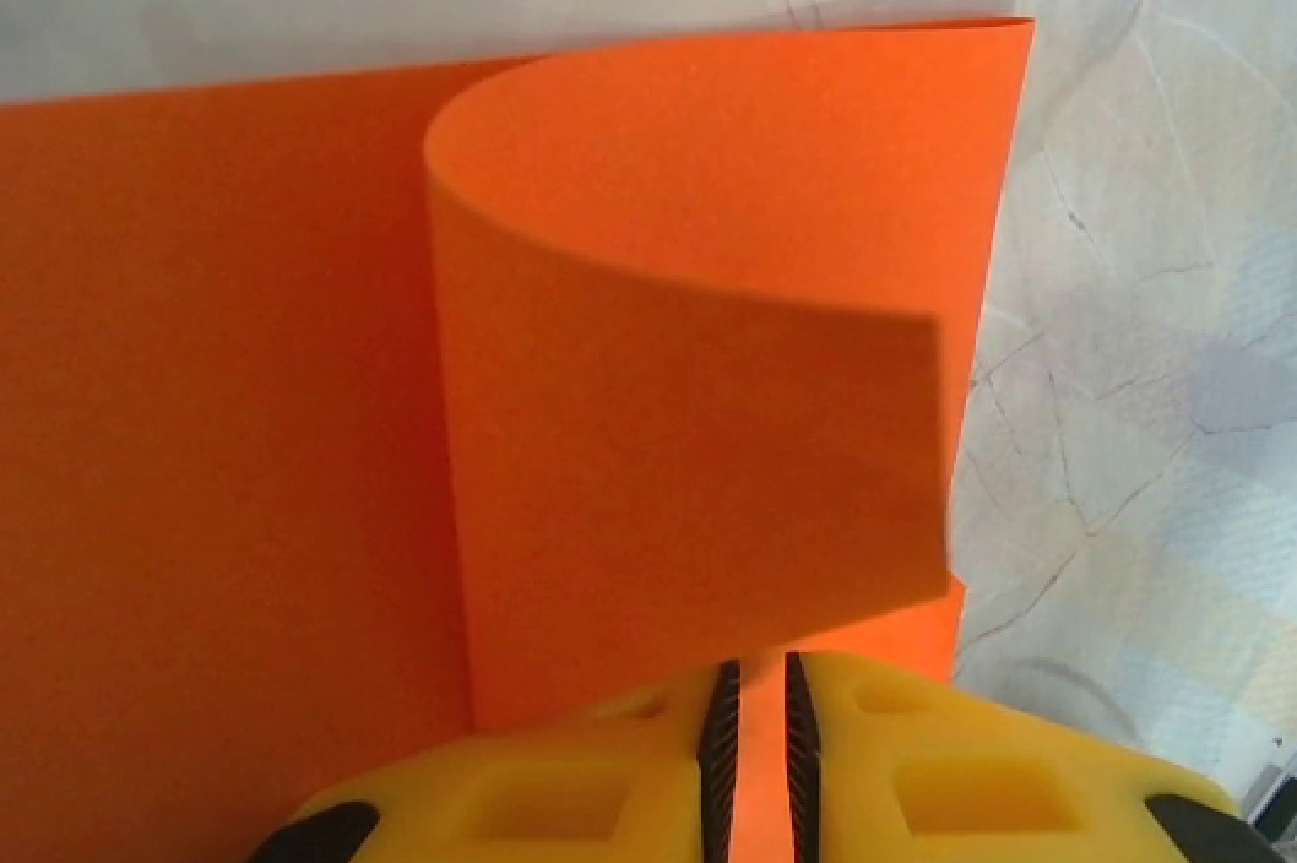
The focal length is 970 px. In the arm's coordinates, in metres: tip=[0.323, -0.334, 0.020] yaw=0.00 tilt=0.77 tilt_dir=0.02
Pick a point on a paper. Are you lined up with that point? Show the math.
Paper: at (690, 381)
Spot straight below the gripper: (752, 696)
Error right in the image ≈ -0.007 m
Error up in the image ≈ 0.037 m
Image right, in the arm's axes = (cos(yaw), sin(yaw)) = (cos(0.00), sin(0.00)) = (1.000, 0.000)
Image up, in the arm's axes = (-sin(yaw), cos(yaw)) = (0.000, 1.000)
Move = error right × image right + error up × image up = -0.007 × (1.000, 0.000) + 0.037 × (0.000, 1.000) = (-0.007, 0.037) m
Target = tip + move = (0.323, -0.334) + (-0.007, 0.037) = (0.316, -0.297) m
Length of the move = √((-0.007)² + 0.037²) = 0.038 m
Lined up (within 0.02 m)? 0.038 ≥ 0.02, so no
